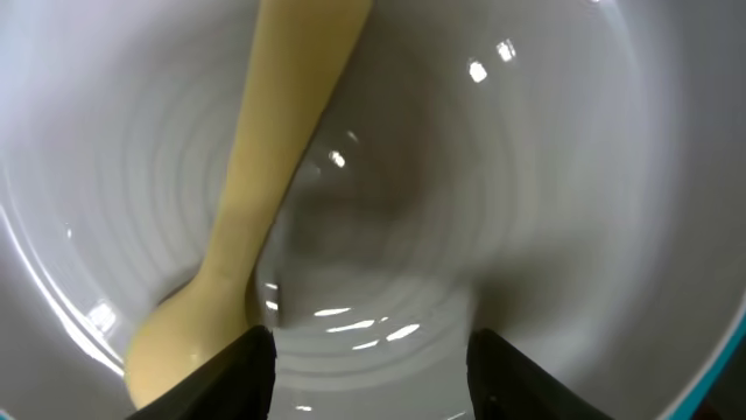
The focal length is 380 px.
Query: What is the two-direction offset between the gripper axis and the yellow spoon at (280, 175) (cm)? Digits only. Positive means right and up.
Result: [-2.1, 4.2]
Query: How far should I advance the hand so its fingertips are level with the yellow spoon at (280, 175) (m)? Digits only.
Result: 0.011
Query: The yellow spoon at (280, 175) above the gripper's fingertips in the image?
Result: yes
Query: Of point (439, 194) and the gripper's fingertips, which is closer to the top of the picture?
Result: point (439, 194)
